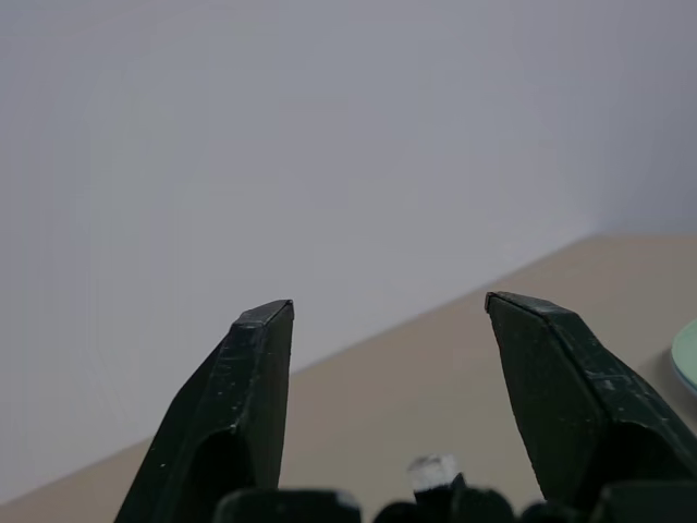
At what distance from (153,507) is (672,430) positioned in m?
0.071

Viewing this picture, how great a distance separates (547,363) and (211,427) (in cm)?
5.6

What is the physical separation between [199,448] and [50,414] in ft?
2.017

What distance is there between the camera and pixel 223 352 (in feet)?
0.235

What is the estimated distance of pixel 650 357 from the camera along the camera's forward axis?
382 mm

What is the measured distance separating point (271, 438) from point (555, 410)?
48mm

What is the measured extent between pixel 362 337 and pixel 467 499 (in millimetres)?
609

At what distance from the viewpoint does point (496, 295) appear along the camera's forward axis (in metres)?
0.104

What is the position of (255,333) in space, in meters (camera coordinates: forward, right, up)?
(0.076, -0.016, -0.013)

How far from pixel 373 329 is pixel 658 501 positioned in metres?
0.616

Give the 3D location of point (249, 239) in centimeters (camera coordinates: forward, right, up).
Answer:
(57.9, -13.3, 3.1)

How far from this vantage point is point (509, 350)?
0.308 ft

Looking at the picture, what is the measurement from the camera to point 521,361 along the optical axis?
8.7 centimetres

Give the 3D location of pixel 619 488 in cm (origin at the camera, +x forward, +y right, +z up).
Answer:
(5.3, 3.4, -2.8)

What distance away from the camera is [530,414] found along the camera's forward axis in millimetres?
81

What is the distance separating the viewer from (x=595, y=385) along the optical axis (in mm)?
64

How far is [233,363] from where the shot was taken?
6.9 centimetres

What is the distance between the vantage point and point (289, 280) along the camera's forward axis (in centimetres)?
60.6
